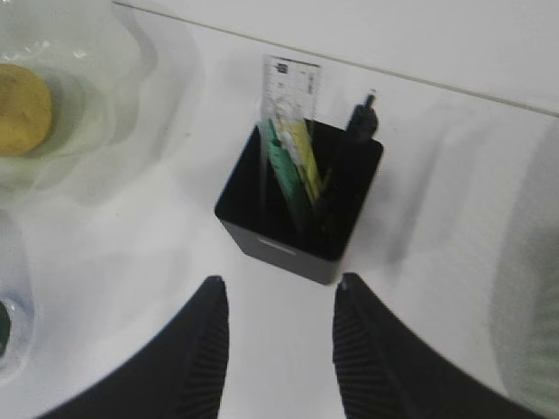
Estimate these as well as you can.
lens-to-spot at (266, 98) distance: 0.228 meters
the spot at (36, 110) vs the spot at (169, 403) farther: The spot at (36, 110)
viewer distance to the spot at (384, 178): 0.339 meters
viewer distance to the spot at (28, 197): 0.368 meters
